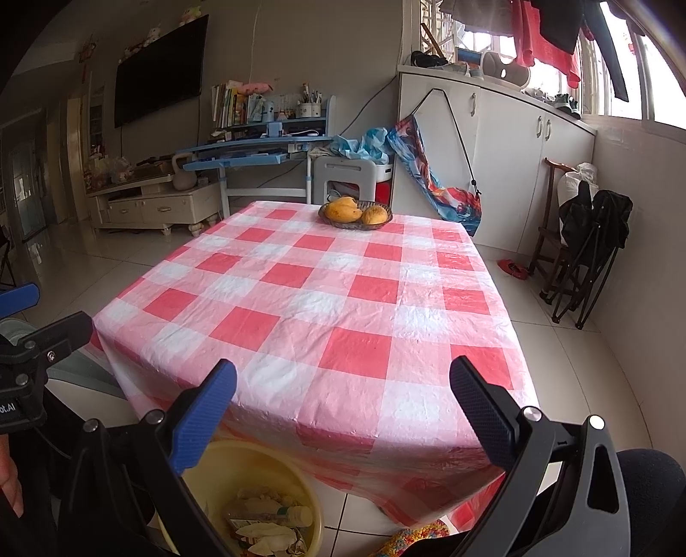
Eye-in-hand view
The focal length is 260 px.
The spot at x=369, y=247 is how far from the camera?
410 millimeters.

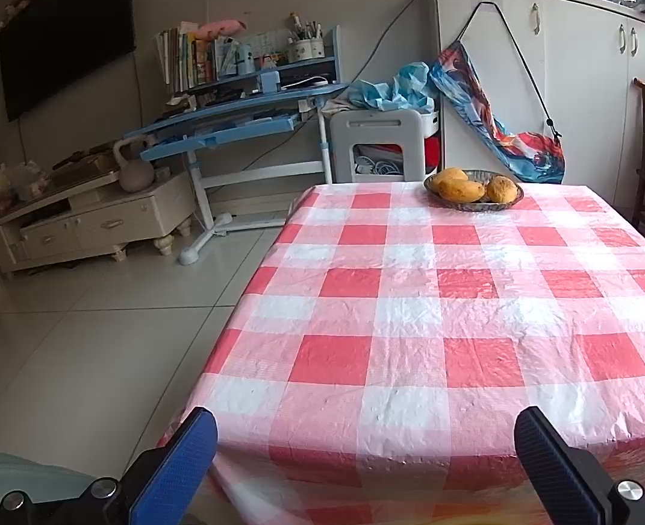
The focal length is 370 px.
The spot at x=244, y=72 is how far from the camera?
1404 millimeters.

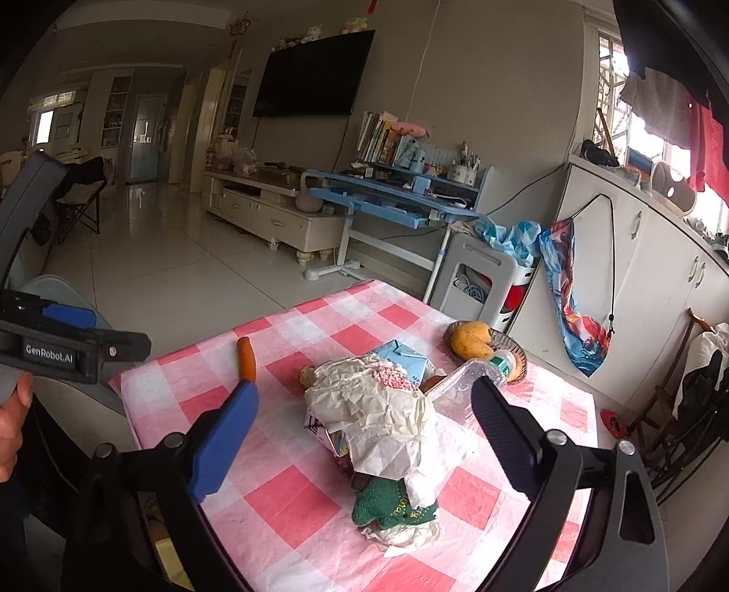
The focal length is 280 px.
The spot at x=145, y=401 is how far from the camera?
194 millimeters.

